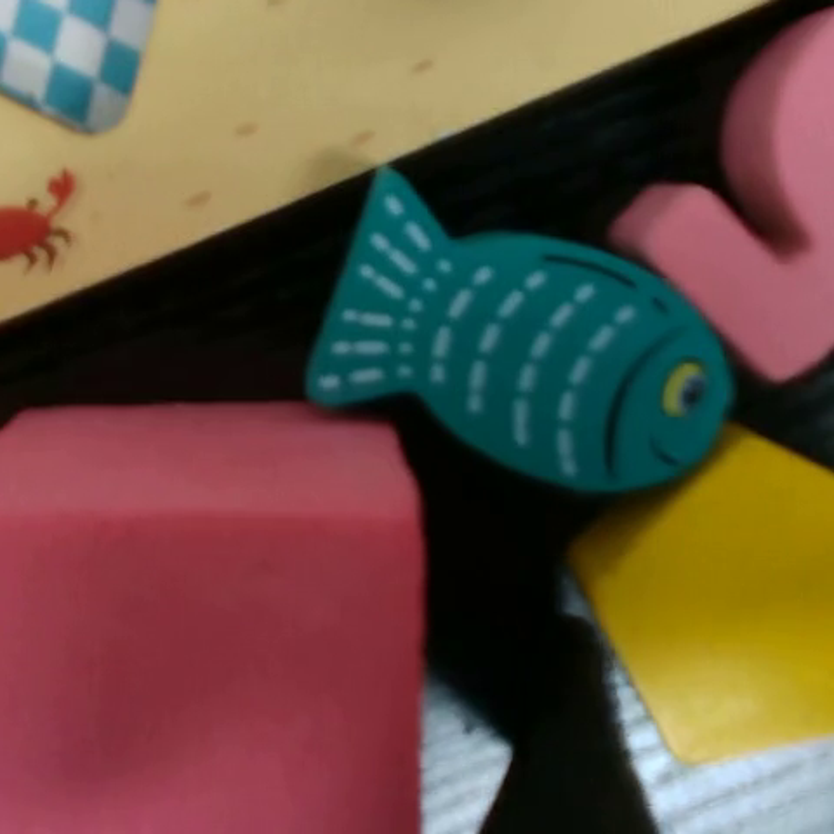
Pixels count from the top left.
When the printed crab and the yellow pentagon are slid together sideways, which edge of the printed crab makes contact, right or left?
right
In top-left-origin pixel coordinates, is the y of the yellow pentagon minus the y of the teal fish positive or negative?
positive
Between the claim that the printed crab is further left than the yellow pentagon and the claim that the yellow pentagon is further left than the printed crab, which is mistaken, the first claim or the second claim?
the second claim
Which image direction, left or right, takes a centred tool away from the teal fish?
left
